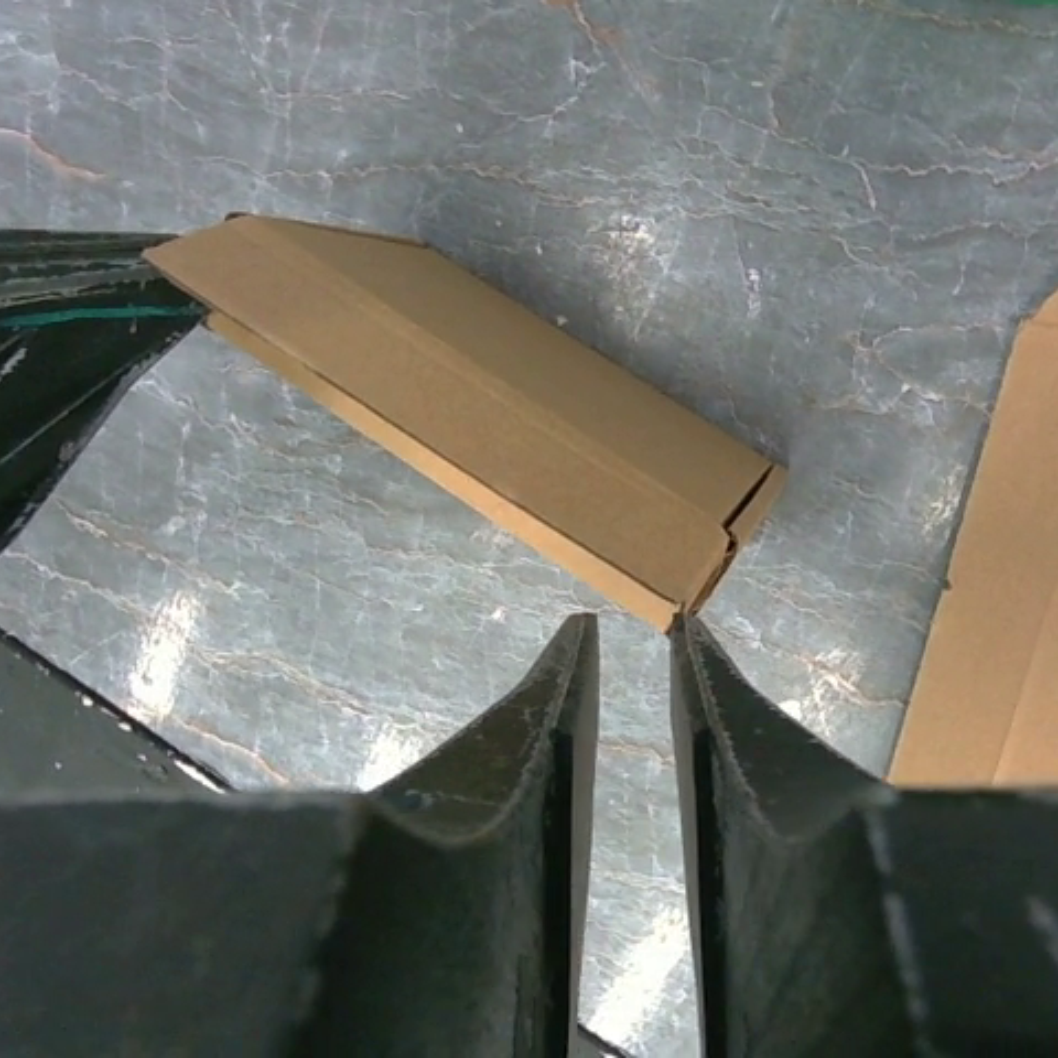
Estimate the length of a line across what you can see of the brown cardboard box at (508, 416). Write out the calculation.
Physical size ~ 12.8 cm
Edge pixels: (211, 230), (732, 556)
Size in pixels = sqrt((732 - 211)**2 + (556 - 230)**2) = 615 px
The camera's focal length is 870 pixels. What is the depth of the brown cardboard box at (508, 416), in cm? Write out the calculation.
Depth = focal length * physical size / size in pixels = 870 * 12.8 / 615 = 18.1 cm
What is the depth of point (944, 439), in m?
0.236
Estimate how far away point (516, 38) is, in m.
0.241
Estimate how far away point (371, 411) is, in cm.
16.3
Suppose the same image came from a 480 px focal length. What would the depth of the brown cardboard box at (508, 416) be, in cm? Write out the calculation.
Depth = focal length * physical size / size in pixels = 480 * 12.8 / 615 = 10.0 cm
